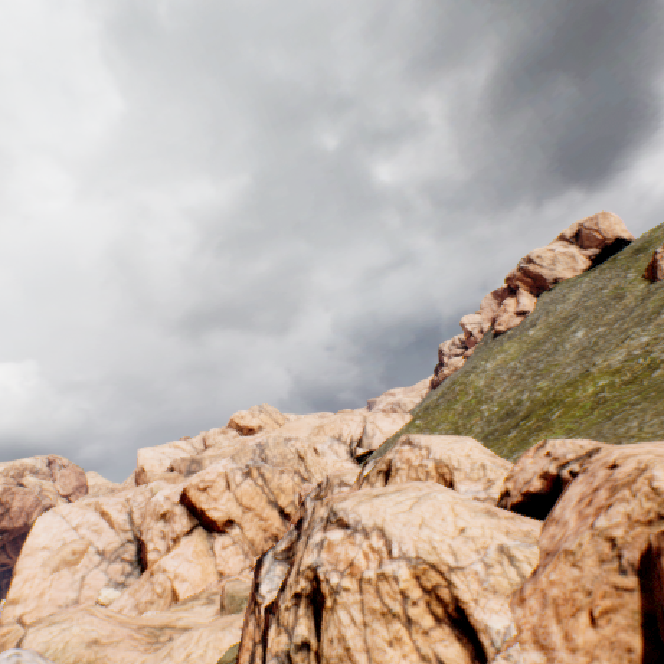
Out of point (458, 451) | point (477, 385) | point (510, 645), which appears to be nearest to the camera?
point (510, 645)

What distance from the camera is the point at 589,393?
46.5m

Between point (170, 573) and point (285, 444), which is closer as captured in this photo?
point (170, 573)

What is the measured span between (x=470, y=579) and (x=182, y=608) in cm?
3071

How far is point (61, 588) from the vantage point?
63.7 m

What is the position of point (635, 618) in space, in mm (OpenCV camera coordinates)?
(6382, 6108, 10936)

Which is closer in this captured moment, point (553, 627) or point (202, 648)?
point (553, 627)

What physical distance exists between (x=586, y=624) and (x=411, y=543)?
5.38 metres

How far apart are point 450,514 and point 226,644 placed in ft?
44.0

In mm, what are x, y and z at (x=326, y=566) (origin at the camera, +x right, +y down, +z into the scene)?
(-331, 8401, 17043)

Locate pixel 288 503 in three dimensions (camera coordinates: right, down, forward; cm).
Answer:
(-671, 2487, 6793)

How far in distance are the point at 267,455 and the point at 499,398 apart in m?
36.4

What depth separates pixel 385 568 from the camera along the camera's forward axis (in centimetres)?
1572

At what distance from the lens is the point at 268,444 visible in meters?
73.3

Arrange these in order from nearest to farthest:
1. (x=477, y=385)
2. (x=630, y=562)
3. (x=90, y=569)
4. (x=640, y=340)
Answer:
1. (x=630, y=562)
2. (x=640, y=340)
3. (x=90, y=569)
4. (x=477, y=385)

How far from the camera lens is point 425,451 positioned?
32097mm

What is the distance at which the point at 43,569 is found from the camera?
64241 mm

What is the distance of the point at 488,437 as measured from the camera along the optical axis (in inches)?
2250

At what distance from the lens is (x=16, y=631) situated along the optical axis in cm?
5671

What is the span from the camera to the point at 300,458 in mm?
73702

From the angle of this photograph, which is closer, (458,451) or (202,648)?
(202,648)

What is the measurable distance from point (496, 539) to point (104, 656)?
83.0ft

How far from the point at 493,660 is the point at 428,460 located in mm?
18385
